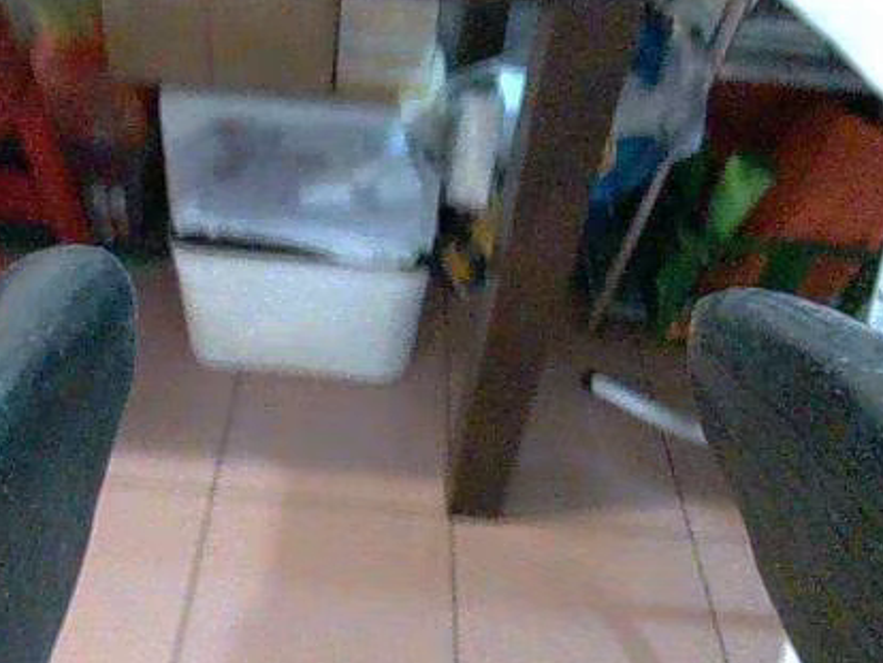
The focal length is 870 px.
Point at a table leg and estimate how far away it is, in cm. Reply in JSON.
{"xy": [579, 60], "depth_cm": 62.3}
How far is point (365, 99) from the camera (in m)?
1.174
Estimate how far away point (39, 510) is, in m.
0.073
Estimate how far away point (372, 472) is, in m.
1.029
